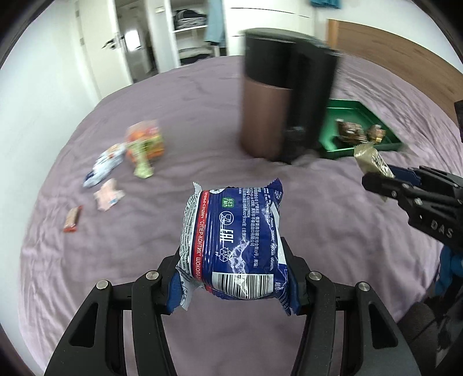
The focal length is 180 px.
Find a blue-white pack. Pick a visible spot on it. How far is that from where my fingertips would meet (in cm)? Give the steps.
Where the fingertips would meet: at (231, 242), depth ≈ 13.1 cm
Blue-white pack: at (232, 255), depth ≈ 8.0 cm
Forward = object depth - fingertip depth = 8.0 - 13.1 = -5.1 cm
Right of the fingertips ≈ 0.0 cm
Down from the fingertips ≈ -0.7 cm
Straight-line distance = √(forward² + right² + down²) = √((-5.1)² + 0.0² + (-0.7)²) = 5.1 cm
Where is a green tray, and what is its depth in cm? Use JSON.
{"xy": [352, 111], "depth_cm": 43.5}
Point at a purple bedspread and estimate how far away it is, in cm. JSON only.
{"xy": [349, 235], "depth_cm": 20.1}
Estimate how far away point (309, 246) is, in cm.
20.2
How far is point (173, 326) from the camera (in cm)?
14.9
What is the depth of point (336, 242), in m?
0.199
